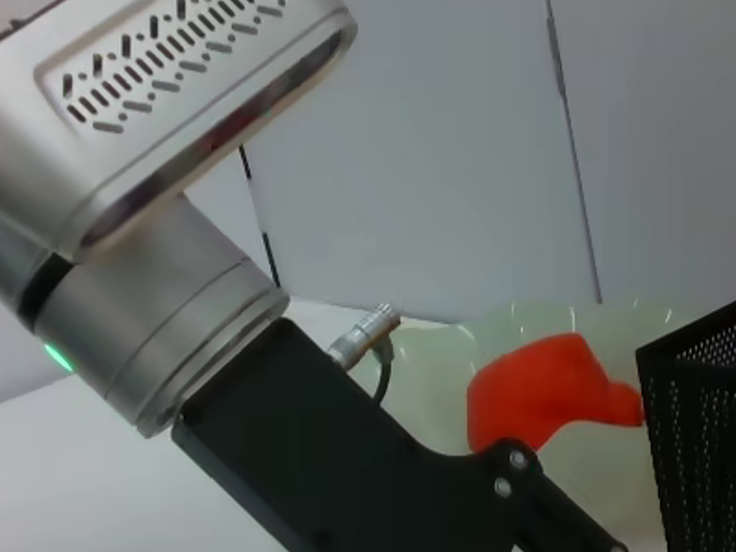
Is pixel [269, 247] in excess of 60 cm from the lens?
yep
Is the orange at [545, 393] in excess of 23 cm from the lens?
yep
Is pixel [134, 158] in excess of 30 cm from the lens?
nope
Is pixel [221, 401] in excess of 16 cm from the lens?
yep
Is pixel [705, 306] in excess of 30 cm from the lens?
yep
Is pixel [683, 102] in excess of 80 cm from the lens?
nope
